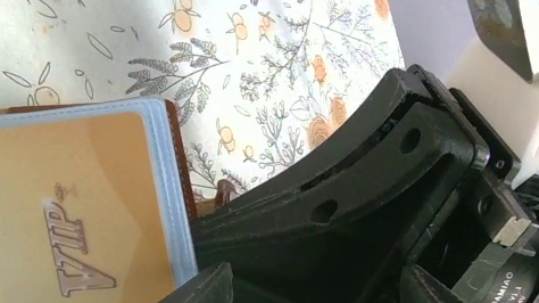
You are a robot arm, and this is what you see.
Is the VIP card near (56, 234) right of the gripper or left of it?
left

